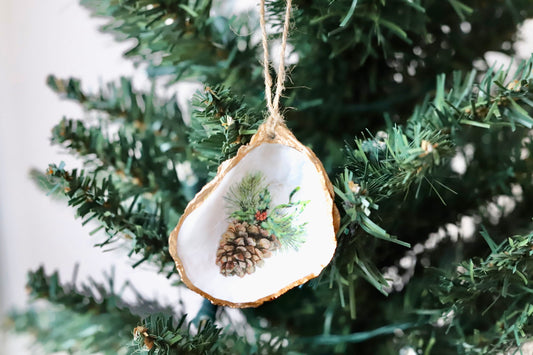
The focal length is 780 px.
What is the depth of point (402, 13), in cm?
36.0
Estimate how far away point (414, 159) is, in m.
0.303
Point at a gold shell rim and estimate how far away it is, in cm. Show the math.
Pixel: (214, 183)
Endpoints: (200, 293), (296, 139)
Apparent size = √((296 − 200)² + (293 − 139)²) = 181 px
Real size ≈ 7.7 cm
Distance = focal length × real size / apparent size = 780 × 7.7 / 181 = 33.2 cm
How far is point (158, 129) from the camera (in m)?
0.432
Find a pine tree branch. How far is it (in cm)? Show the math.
Pixel: (119, 213)
Endpoints: (49, 167), (174, 270)
Apparent size = √((174 − 49)² + (270 − 167)²) = 162 px
Real size ≈ 7.5 cm
Distance = focal length × real size / apparent size = 780 × 7.5 / 162 = 36.1 cm
